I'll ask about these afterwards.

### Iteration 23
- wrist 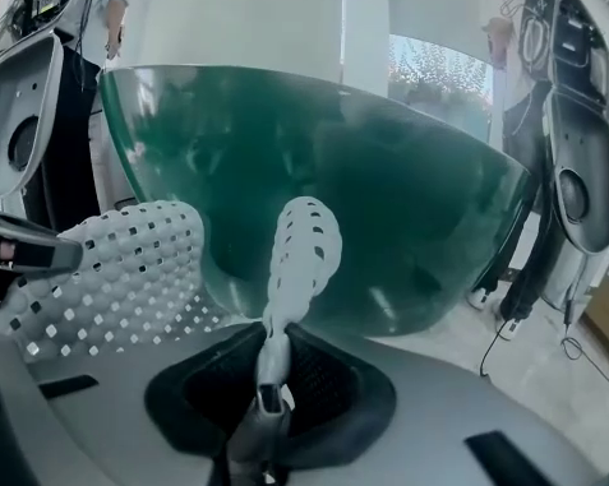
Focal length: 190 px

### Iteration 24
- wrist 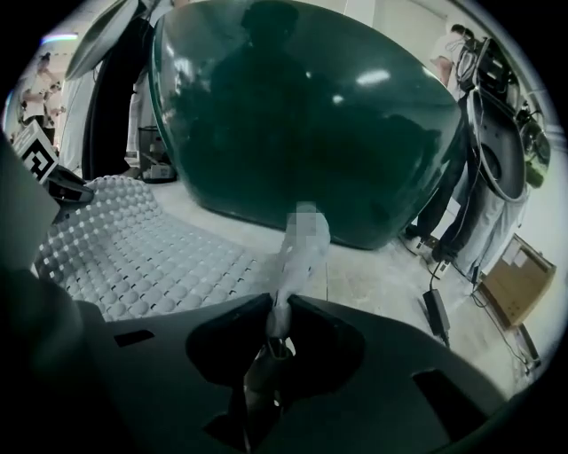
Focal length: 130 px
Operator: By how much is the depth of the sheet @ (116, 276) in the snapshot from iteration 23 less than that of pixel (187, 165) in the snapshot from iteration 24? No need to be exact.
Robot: 10 cm
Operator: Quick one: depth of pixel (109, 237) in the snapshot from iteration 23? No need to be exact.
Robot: 16 cm
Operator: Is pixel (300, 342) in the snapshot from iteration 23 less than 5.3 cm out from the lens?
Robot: no
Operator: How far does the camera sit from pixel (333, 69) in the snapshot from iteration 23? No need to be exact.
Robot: 78 cm
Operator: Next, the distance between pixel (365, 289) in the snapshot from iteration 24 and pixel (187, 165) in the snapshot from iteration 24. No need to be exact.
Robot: 52 cm
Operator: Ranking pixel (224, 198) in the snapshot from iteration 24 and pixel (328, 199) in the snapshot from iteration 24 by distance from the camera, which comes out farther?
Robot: pixel (224, 198) in the snapshot from iteration 24
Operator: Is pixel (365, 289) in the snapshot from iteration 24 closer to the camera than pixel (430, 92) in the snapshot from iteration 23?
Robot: yes
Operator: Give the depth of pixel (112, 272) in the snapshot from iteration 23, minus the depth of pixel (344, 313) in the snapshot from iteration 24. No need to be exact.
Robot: 11 cm
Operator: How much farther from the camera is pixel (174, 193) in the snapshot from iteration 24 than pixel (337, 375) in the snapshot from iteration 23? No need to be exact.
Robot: 37 cm
